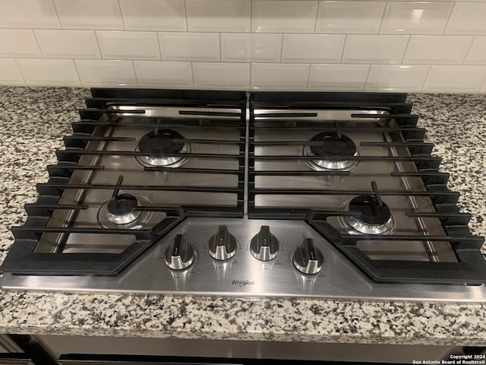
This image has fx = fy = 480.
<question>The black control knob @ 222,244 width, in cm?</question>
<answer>My estimate is 4.7 centimeters.</answer>
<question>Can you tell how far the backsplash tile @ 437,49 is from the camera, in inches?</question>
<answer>Around 40.5 inches.</answer>
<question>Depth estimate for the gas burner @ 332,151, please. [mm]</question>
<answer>Its depth is about 964 millimeters.</answer>
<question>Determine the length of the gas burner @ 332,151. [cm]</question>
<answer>11.0 centimeters, roughly.</answer>
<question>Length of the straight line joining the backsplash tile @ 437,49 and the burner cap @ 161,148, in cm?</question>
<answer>About 62.8 centimeters, straight-line.</answer>
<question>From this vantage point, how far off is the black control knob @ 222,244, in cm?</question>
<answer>I'd say 77.9 centimeters.</answer>
